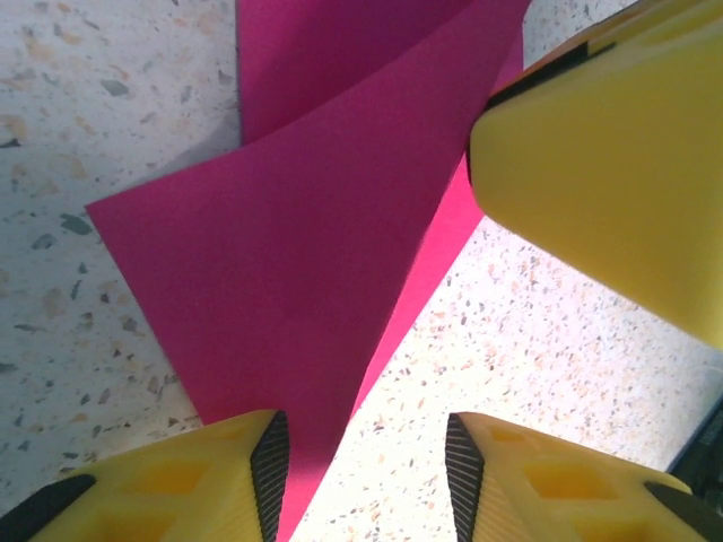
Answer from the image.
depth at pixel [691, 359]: 0.306 meters
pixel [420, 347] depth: 0.140 meters
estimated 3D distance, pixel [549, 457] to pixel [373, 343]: 0.039 meters
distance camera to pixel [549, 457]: 0.068 meters
